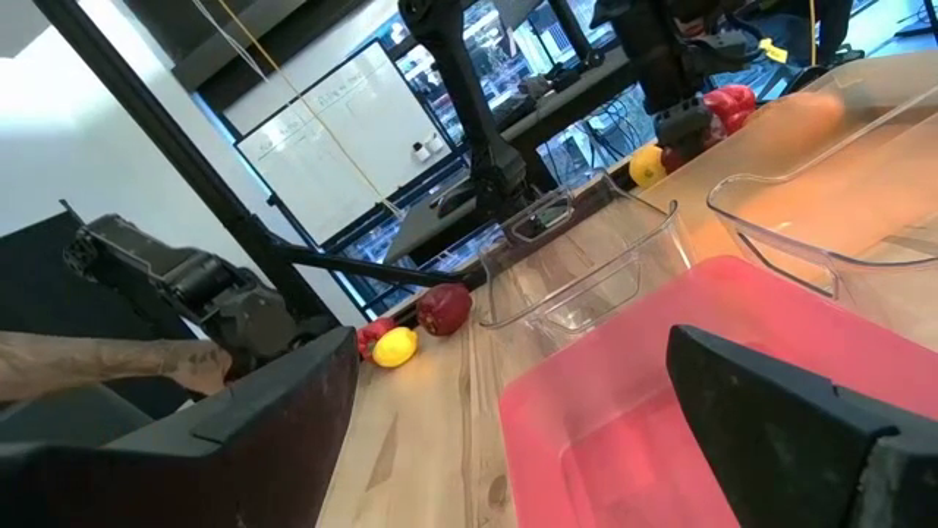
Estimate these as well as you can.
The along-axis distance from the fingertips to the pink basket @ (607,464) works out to 15.8 centimetres.
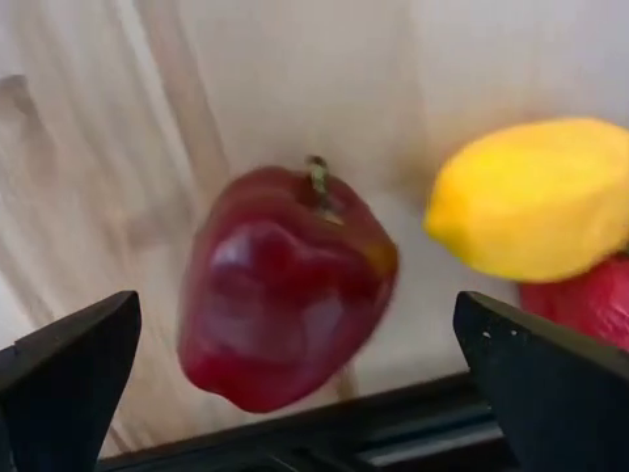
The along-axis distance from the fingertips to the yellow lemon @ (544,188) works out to 2.9 centimetres.
